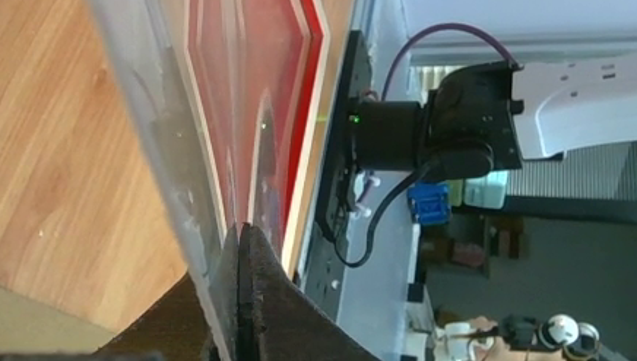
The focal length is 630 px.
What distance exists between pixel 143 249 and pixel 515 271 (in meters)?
4.664

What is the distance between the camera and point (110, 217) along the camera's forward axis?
241mm

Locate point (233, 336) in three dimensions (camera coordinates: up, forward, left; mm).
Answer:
(-21, 84, 12)

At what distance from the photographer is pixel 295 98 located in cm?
41.0

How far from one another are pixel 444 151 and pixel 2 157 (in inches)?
15.26

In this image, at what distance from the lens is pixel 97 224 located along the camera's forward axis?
0.234 m

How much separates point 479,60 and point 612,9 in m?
0.166

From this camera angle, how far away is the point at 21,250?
7.67 inches

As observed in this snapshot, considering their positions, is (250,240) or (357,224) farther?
(357,224)

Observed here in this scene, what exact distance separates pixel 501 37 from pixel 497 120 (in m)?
0.438

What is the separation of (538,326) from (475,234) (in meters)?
3.962

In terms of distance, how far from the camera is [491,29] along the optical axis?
0.887m

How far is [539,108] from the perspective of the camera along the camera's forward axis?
491 mm

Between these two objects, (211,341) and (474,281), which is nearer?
(211,341)

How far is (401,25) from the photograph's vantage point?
0.847 meters

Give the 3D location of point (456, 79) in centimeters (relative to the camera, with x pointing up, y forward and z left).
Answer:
(8.4, 53.6, -11.2)

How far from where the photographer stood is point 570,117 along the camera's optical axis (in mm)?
488

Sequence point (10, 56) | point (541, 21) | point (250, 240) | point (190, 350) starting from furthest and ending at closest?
point (541, 21), point (10, 56), point (250, 240), point (190, 350)

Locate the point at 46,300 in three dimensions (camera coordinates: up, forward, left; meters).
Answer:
(-0.041, 0.207, 0.093)

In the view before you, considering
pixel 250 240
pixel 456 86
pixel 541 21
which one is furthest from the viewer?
pixel 541 21

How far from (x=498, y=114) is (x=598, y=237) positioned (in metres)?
4.396

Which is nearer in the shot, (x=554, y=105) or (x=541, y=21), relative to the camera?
(x=554, y=105)

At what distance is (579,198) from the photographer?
13.662ft
